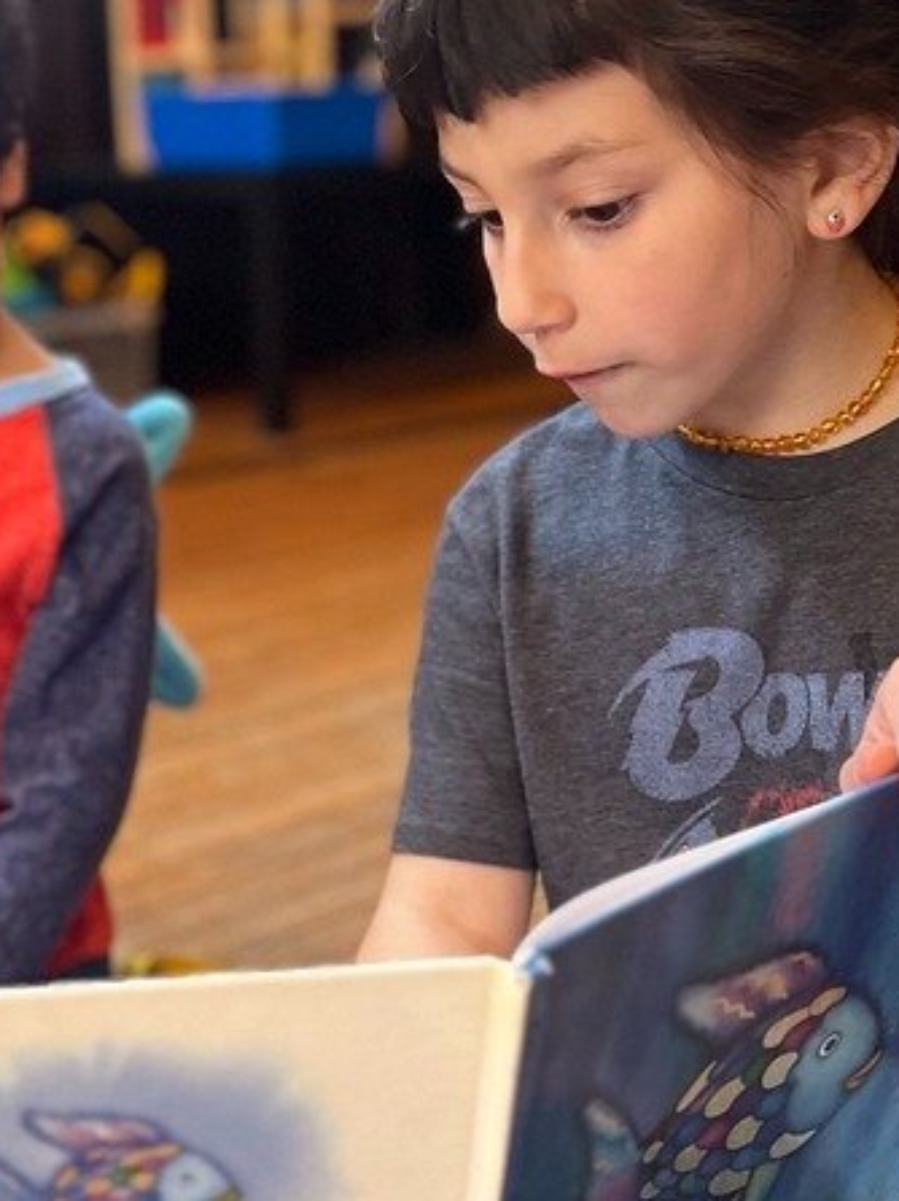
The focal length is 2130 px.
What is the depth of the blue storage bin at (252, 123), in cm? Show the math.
Edges: (145, 128), (385, 131)
Physical size ~ 39.5 cm
Size in pixels = sqrt((385 - 145)**2 + (131 - 128)**2) = 240 px
Depth = focal length * physical size / size in pixels = 2130 * 39.5 / 240 = 350.6 cm
